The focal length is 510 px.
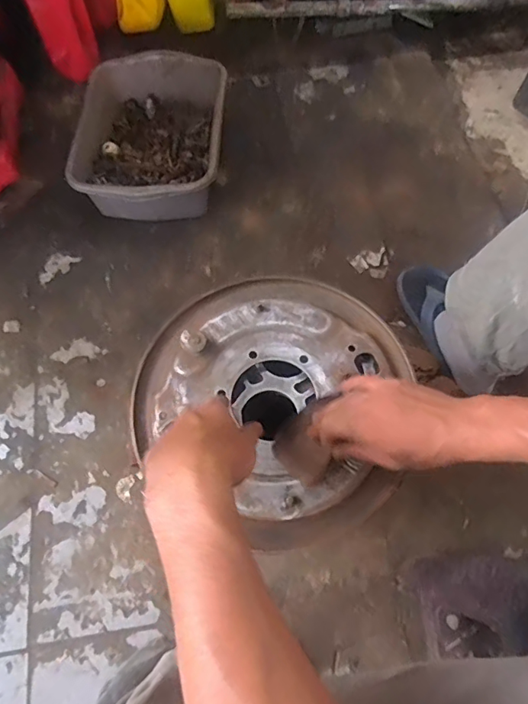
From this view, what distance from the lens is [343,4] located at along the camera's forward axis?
3.352 ft

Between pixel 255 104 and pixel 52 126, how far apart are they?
421 millimetres

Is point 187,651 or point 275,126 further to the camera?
point 275,126

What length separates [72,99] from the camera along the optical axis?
1101mm

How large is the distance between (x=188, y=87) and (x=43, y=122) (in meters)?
0.31

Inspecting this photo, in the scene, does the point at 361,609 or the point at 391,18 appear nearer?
the point at 361,609

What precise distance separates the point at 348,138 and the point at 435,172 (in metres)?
0.19

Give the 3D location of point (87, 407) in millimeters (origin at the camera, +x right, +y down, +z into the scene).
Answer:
(-289, 91, 829)

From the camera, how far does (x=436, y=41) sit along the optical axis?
1.21 m

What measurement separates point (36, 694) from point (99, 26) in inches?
49.24

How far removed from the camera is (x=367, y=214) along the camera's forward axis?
99.8 centimetres

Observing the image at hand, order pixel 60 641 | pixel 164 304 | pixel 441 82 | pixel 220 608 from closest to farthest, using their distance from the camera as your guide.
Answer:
pixel 220 608, pixel 60 641, pixel 164 304, pixel 441 82

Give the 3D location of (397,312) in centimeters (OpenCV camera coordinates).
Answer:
(23.6, -7.0, 89.8)

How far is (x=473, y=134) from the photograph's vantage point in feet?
3.55

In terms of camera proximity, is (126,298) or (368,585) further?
(126,298)

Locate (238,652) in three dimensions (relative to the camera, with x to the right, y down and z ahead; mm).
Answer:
(-12, 140, 236)

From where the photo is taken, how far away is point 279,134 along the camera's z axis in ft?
3.46

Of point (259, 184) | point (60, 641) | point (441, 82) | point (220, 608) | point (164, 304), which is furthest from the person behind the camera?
point (441, 82)

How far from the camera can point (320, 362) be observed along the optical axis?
0.56 m

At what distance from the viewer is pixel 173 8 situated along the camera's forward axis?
3.697 feet

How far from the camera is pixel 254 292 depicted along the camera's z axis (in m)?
0.61

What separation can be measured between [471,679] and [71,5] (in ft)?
4.09

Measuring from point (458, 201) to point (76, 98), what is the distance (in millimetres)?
843
